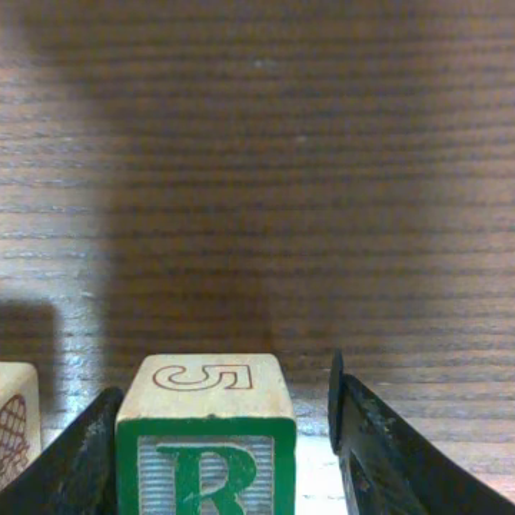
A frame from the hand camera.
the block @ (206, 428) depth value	0.08 m
